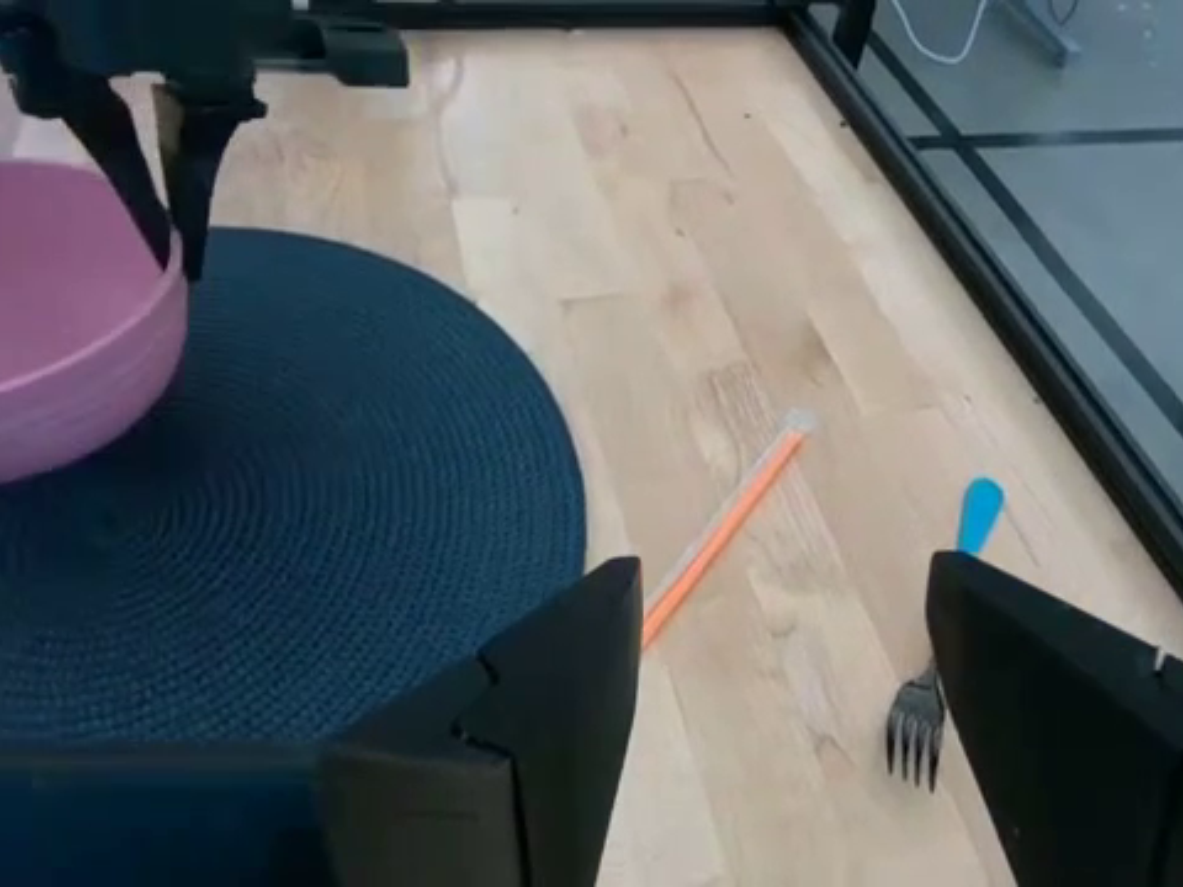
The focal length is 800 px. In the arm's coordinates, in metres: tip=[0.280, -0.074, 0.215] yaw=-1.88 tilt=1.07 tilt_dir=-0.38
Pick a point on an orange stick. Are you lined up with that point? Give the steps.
Orange stick: at (728, 528)
Where the gripper would land, going straight down: below the picture
Offset right in the picture ≈ 0.025 m
Offset up in the picture ≈ 0.157 m
Picture right, in the arm's axes = (cos(yaw), sin(yaw)) = (cos(-1.88), sin(-1.88)) = (-0.304, -0.953)
Picture up, in the arm's axes = (-sin(yaw), cos(yaw)) = (0.953, -0.304)
Move = offset right · picture right + offset up · picture up = 0.025 · (-0.304, -0.953) + 0.157 · (0.953, -0.304) = (0.142, -0.072) m
New position = tip + move = (0.280, -0.074) + (0.142, -0.072) = (0.422, -0.146) m
Length of the move = √(0.142² + (-0.072)²) = 0.159 m
Lined up (within 0.02 m)? 0.159 ≥ 0.02, so no
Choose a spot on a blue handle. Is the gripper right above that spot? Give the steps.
Blue handle: at (979, 513)
Where the gripper would land, going straight down: below the picture
Offset right in the picture ≈ 0.153 m
Offset up in the picture ≈ 0.176 m
Picture right, in the arm's axes = (cos(yaw), sin(yaw)) = (cos(-1.88), sin(-1.88)) = (-0.304, -0.953)
Picture up, in the arm's axes = (-sin(yaw), cos(yaw)) = (0.953, -0.304)
Move = offset right · picture right + offset up · picture up = 0.153 · (-0.304, -0.953) + 0.176 · (0.953, -0.304) = (0.121, -0.199) m
New position = tip + move = (0.280, -0.074) + (0.121, -0.199) = (0.401, -0.273) m
Length of the move = √(0.121² + (-0.199)²) = 0.233 m
Lined up (within 0.02 m)? 0.233 ≥ 0.02, so no
